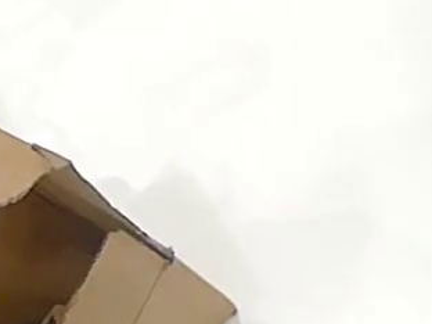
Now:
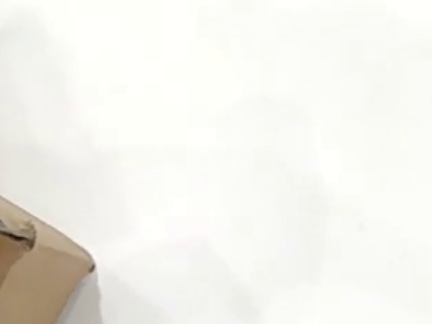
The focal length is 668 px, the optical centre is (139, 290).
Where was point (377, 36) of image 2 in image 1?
[427, 135]
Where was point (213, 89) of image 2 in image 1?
[311, 185]
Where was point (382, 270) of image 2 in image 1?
out of view
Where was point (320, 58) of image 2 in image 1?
[386, 155]
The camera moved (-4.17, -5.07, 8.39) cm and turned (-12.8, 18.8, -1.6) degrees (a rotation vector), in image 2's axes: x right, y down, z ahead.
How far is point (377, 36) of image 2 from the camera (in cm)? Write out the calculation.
In image 1: (427, 135)
Lens distortion: too large to triangulate
Estimated depth: about 20.7 cm
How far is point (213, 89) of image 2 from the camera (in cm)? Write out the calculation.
In image 1: (311, 185)
Lens distortion: small
With the camera's turn undone = (311, 185) rotated by (12.8, -18.8, 1.6) degrees = (96, 30)
Parallax in x = 96 - 213 = -117 px
Pixels from centre = 96 - 139 = -43 px
Depth = (focal length * move right - pixels from centre * move ahead) / parallax = (668 * (-4.17) - (-43) * 8.39) / (-117) = (-2785.56 - (-360.77)) / (-117) = -2424.79 / (-117) = 20.7 cm
